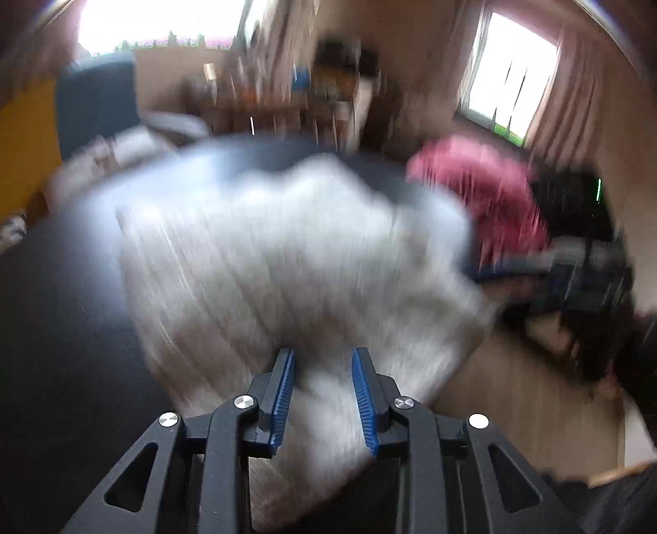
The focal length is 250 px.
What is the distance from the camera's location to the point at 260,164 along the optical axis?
42.3cm

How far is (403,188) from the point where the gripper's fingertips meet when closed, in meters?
0.427

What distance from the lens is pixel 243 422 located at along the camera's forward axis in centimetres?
6.9

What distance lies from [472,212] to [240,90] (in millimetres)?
1313

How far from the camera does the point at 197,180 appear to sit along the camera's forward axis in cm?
34.3

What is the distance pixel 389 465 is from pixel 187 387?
0.438 feet

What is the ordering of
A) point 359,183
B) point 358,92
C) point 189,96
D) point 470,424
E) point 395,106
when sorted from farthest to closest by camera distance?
point 395,106, point 358,92, point 189,96, point 359,183, point 470,424

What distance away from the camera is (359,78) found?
70.68 inches

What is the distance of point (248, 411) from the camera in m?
0.072

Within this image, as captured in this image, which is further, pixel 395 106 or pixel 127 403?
pixel 395 106

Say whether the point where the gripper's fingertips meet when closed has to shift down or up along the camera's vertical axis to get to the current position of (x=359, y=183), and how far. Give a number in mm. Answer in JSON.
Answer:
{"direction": "up", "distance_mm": 218}

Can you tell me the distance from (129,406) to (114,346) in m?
0.054

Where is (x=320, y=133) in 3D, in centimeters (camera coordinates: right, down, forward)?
(-1.8, -113.7, 164.6)

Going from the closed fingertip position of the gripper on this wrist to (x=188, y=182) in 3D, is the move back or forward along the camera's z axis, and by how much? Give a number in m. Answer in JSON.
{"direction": "forward", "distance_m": 0.204}

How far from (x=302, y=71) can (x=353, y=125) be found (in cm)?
67.0

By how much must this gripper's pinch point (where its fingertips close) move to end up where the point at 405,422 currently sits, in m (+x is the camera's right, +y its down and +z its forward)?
(0.027, 0.009, -0.061)

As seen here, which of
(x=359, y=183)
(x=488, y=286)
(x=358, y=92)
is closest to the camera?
(x=488, y=286)

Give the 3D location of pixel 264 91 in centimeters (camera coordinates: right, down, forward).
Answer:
(-34.9, -116.8, 116.1)

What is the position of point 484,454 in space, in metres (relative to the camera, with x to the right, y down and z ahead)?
(0.045, 0.046, 0.047)

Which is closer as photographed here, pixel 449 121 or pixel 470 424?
pixel 470 424

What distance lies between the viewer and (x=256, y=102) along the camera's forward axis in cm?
99.2

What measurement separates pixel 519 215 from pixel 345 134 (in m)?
1.656

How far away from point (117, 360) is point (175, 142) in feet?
2.746

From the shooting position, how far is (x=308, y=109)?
1387mm

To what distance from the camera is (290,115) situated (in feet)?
3.968

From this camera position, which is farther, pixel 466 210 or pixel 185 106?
pixel 185 106

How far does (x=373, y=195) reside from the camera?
0.396 meters
